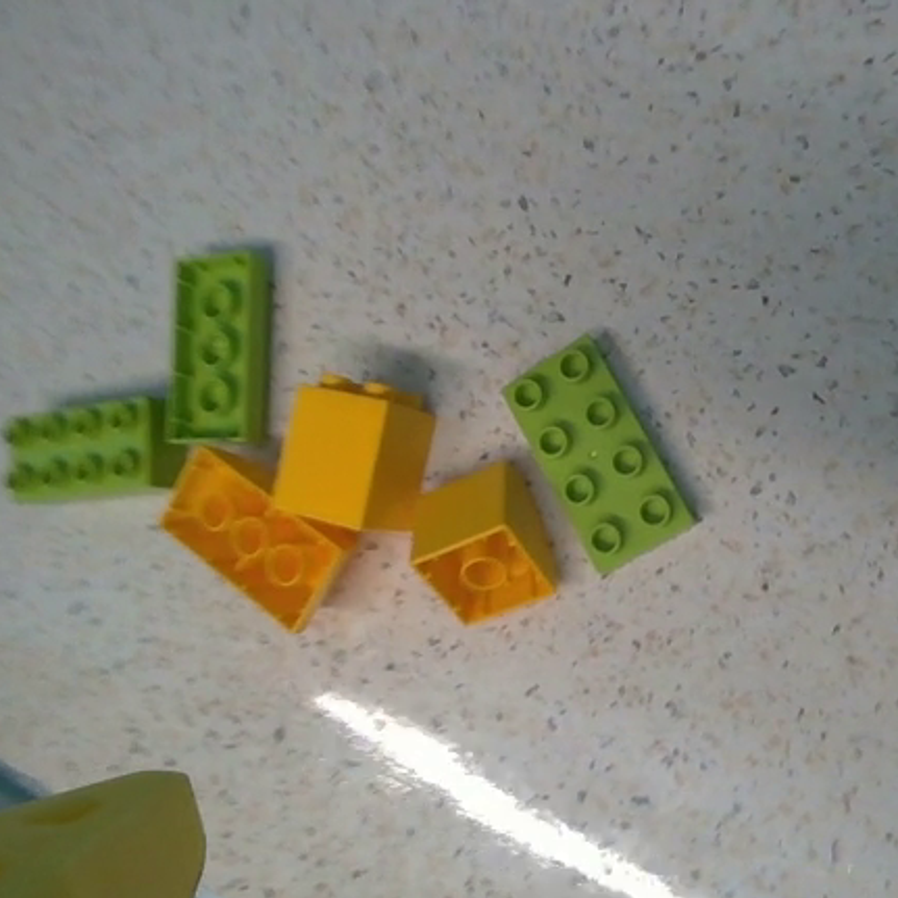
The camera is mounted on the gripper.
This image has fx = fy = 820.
> If this photo were rotated 180 degrees, which side of the green lego at (105, 449) would the green brick at (601, 463) be on: right or left?
left
> Cutting the photo along a vertical line between the orange lego at (280, 557) and the green brick at (601, 463), which half, left or right, would the green brick at (601, 463) end up in?
right
> If the arm picks up objects in order from the right of the image to the left, which does it grab first, the green lego at (105, 449) or the orange lego at (280, 557)?
the orange lego
